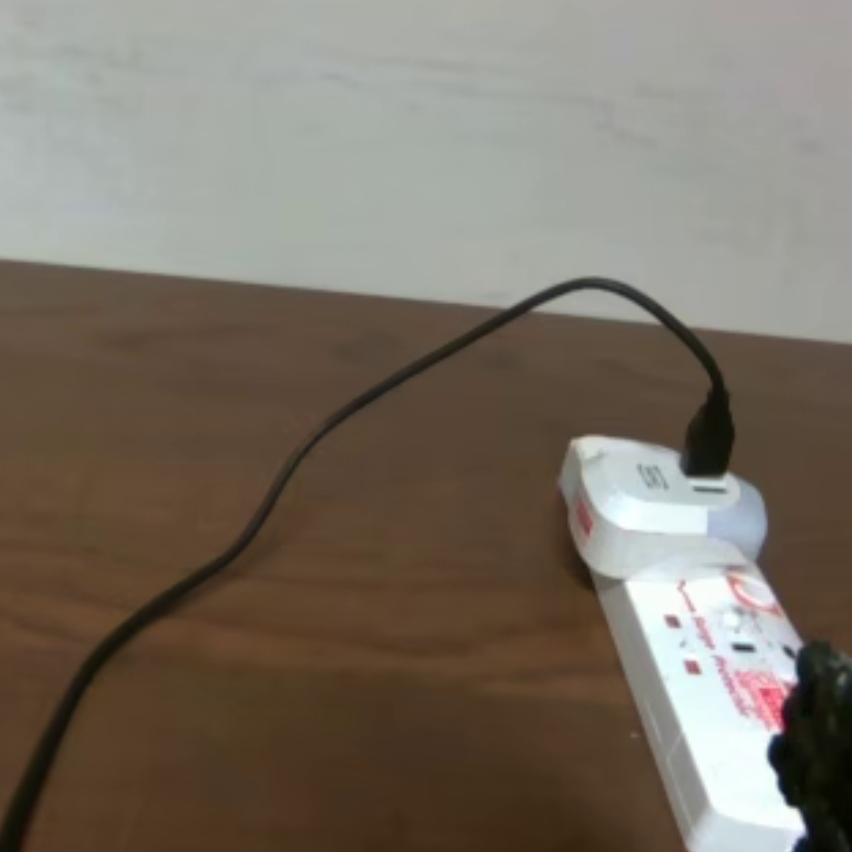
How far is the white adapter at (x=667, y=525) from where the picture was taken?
Depth: 32.7 centimeters.
